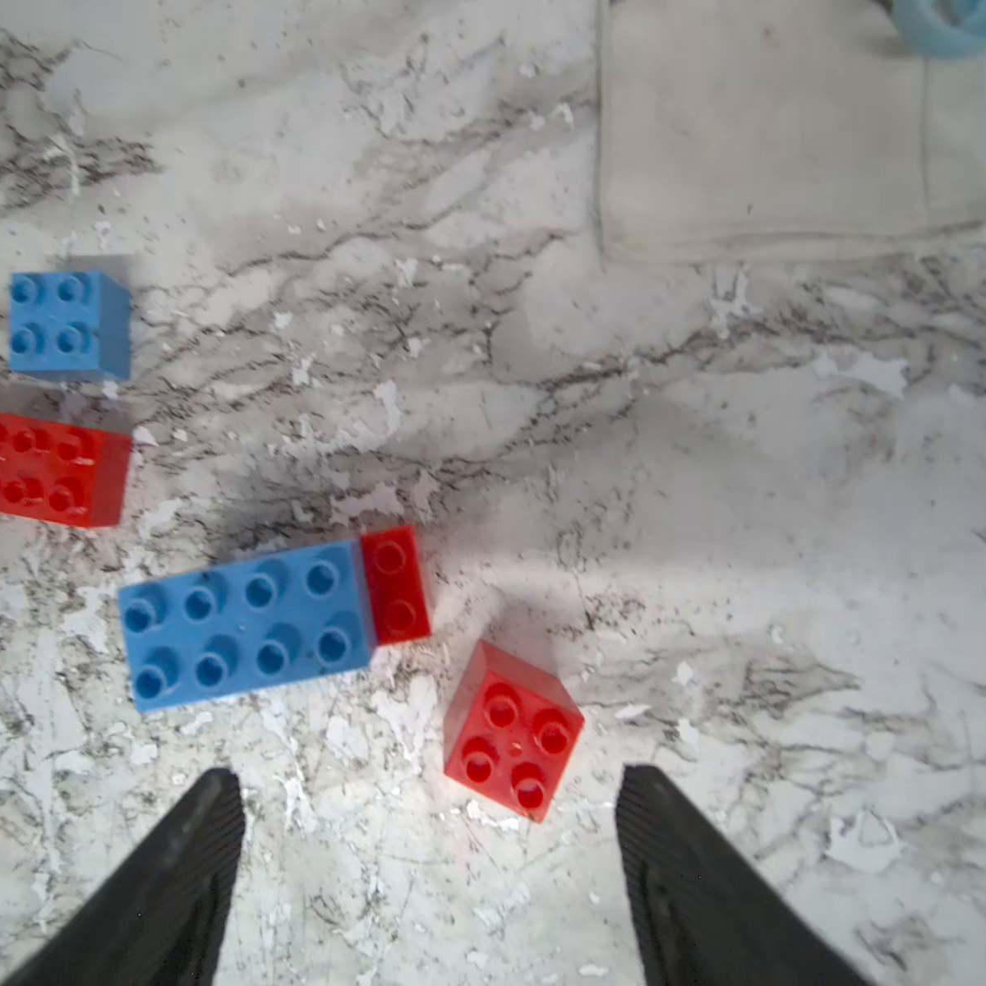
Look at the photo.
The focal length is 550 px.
(1) right or left: where does the long blue brick @ x=246, y=624 have to go to get to the long red brick @ x=16, y=467?
Solution: left
(2) Which direction, right or left, would a robot push the small red brick @ x=509, y=729 to get it to the long blue brick @ x=246, y=624?
Solution: left
(3) Tell me whether the long red brick @ x=16, y=467 needs to go down or up in the image to reach the small red brick @ x=509, y=729.
Solution: down
